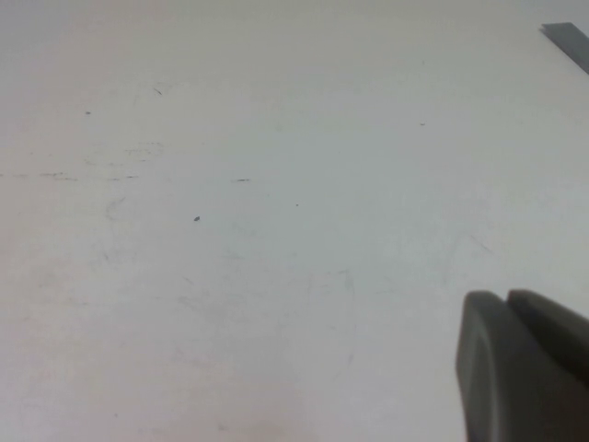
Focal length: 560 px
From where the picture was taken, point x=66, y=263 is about 34.6 centimetres away.
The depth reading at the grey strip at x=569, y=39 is 59.5 centimetres.
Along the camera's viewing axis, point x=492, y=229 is 37.6 centimetres out.
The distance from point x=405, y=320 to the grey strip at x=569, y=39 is 44.2 centimetres.
